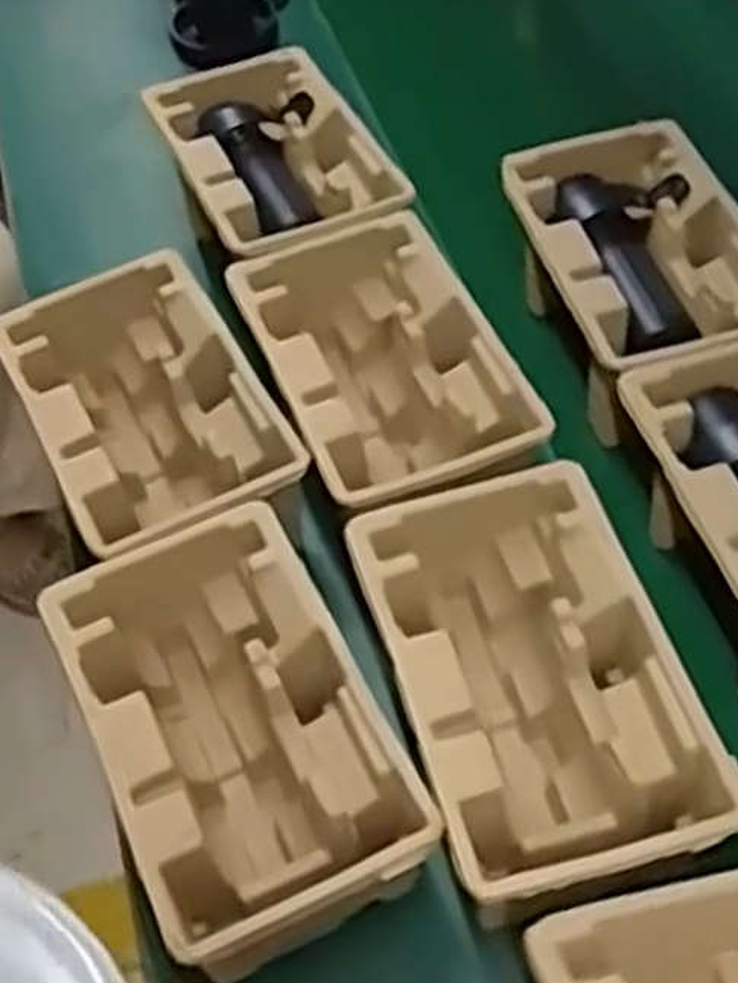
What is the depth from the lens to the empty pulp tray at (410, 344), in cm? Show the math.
Opposite edges: (331, 234), (455, 484)
True size parallel to the image plane ≈ 19.8 cm
Size in pixels = √((455 - 331)² + (484 - 234)²) = 279 px
Focal length ≈ 1170 px
Depth = focal length × true size / size in pixels = 1170 × 19.8 / 279 = 83.0 cm
